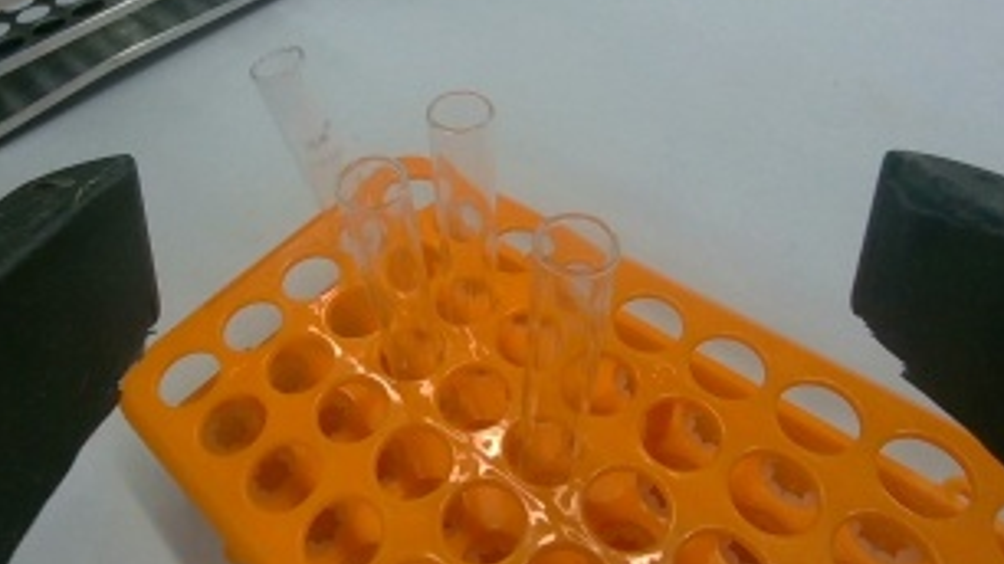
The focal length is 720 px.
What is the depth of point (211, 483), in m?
0.172
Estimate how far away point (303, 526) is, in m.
0.161
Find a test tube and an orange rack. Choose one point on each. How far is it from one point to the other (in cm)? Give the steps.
Test tube: at (460, 113), depth ≈ 16.0 cm
Orange rack: at (769, 470), depth ≈ 15.9 cm
Difference across the image ≈ 10.6 cm
Depth difference = 16.0 - 15.9 = 0.1 cm
Total distance = √(difference across the image² + depth difference²) = √(10.6² + 0.1²) = 10.6 cm
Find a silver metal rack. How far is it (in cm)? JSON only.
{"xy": [14, 14], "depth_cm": 39.4}
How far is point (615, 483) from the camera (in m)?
0.161
